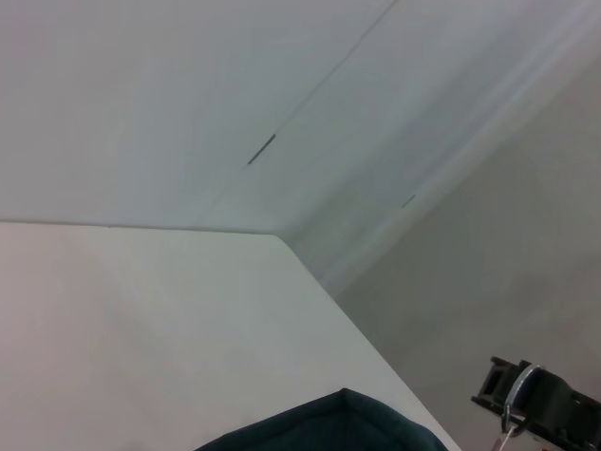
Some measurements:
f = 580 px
The distance between the camera and pixel (20, 250) comes out to 40.5 centimeters.
The distance separating pixel (98, 49) and pixel (422, 82) is roughly 50.4 centimeters.
Of pixel (98, 49) and pixel (322, 330), the camera is closer to pixel (98, 49).
Looking through the camera, pixel (568, 163) is about 153.6 centimeters away.
Of pixel (422, 82) and pixel (183, 153), the one with the larger depth is pixel (422, 82).
Measured in 3D, the distance from pixel (568, 163) to pixel (183, 153) is 131.3 centimeters.
